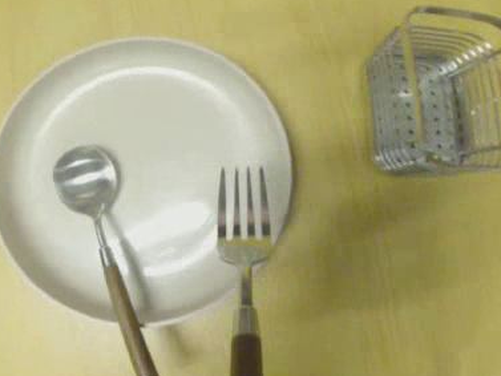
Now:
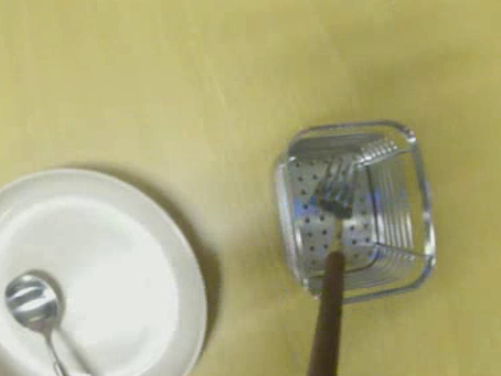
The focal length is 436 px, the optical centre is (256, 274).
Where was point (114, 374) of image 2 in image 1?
[168, 268]
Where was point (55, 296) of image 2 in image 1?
[112, 173]
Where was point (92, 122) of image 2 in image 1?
[178, 12]
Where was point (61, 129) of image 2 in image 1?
[144, 16]
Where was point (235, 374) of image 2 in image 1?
[302, 279]
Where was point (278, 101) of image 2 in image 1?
[365, 15]
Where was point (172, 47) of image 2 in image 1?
out of view
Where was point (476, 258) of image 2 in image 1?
out of view
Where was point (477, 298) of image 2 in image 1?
out of view
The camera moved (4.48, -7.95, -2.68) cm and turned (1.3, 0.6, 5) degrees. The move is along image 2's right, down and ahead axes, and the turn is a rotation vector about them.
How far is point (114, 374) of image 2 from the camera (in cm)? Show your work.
Same point in image 1: (168, 268)
Lens distortion: too large to triangulate
Depth ≈ 31.4 cm
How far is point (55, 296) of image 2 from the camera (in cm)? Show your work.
Same point in image 1: (112, 173)
Lens distortion: too large to triangulate
Depth ≈ 29.7 cm
